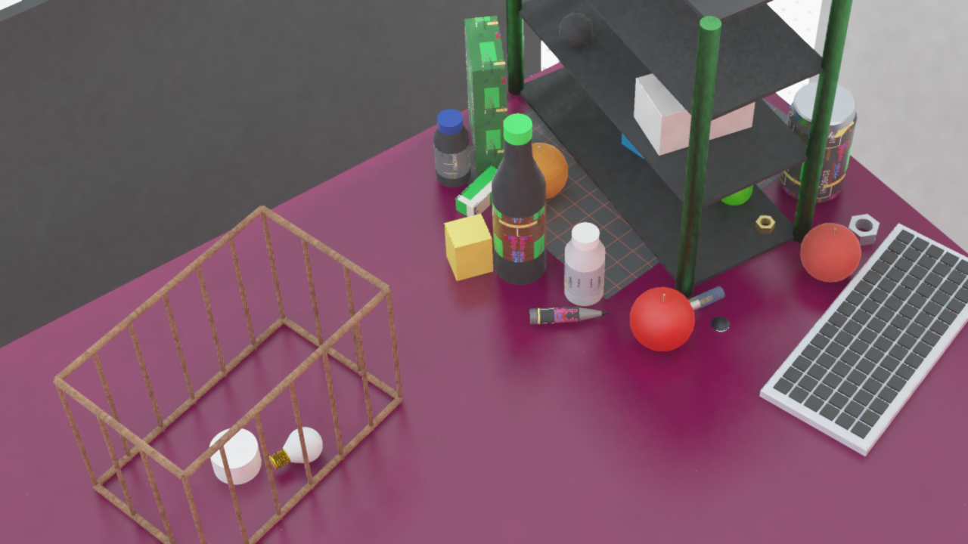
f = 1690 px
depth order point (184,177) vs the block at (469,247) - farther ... point (184,177)
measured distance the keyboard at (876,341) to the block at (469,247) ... 46 centimeters
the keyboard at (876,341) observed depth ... 185 centimeters
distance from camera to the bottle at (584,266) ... 186 centimeters
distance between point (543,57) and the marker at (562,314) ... 152 centimeters
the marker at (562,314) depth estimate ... 189 centimeters
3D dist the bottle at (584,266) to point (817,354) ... 27 centimeters
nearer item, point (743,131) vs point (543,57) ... point (743,131)
